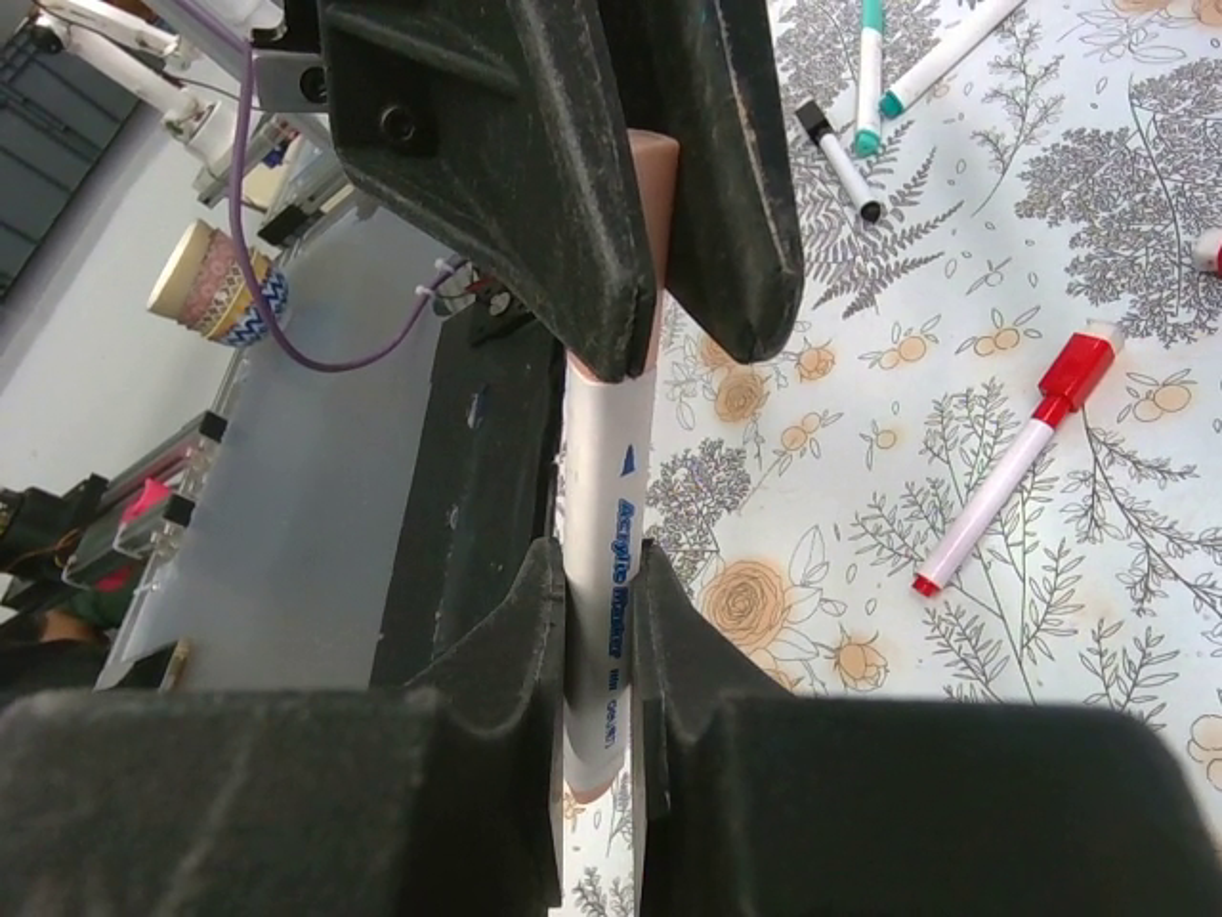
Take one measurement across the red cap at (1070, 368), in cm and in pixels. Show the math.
Actual size ≈ 1.5 cm
Edge pixels: (1056, 358), (1095, 386)
Size in pixels = sqrt((1095 - 1056)^2 + (386 - 358)^2) = 48 px
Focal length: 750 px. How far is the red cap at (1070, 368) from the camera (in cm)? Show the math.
Depth = focal length * actual size / size in pixels = 750 * 1.5 / 48 = 23.4 cm
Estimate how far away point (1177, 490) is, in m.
0.227
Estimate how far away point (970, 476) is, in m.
0.270
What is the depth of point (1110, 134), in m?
0.299
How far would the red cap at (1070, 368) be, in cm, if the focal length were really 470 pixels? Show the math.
Depth = focal length * actual size / size in pixels = 470 * 1.5 / 48 = 14.7 cm
